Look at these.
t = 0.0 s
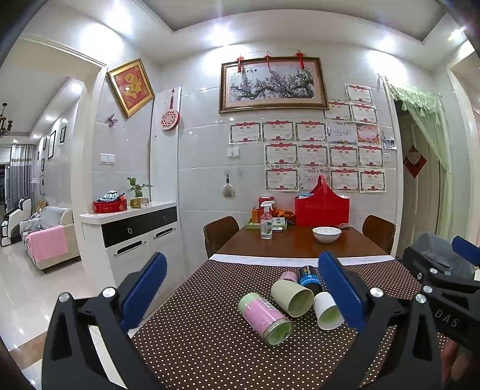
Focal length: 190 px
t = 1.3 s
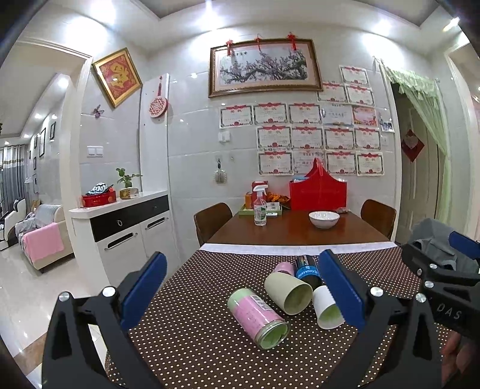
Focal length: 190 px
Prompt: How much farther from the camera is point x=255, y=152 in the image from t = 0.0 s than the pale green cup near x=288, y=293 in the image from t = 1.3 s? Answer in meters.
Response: 1.23

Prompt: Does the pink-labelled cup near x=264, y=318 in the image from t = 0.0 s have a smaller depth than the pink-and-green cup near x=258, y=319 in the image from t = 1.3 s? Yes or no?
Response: no

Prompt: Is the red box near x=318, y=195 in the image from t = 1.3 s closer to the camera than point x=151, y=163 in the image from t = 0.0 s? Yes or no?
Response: yes

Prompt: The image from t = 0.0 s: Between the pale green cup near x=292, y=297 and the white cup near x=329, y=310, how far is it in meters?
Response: 0.10

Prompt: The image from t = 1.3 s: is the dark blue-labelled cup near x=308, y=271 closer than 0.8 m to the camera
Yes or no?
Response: yes

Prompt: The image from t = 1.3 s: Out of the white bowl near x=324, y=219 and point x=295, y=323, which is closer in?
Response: point x=295, y=323

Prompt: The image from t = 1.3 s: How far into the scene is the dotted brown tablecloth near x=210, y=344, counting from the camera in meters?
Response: 0.28

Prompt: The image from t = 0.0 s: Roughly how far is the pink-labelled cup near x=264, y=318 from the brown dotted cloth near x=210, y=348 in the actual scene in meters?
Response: 0.14

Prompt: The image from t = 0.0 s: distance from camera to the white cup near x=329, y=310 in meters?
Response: 0.34

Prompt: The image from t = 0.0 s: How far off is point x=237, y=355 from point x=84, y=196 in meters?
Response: 1.45

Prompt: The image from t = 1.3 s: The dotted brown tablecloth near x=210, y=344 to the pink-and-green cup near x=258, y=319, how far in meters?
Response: 0.12

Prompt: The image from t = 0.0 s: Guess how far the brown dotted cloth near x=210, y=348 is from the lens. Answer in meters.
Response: 0.29

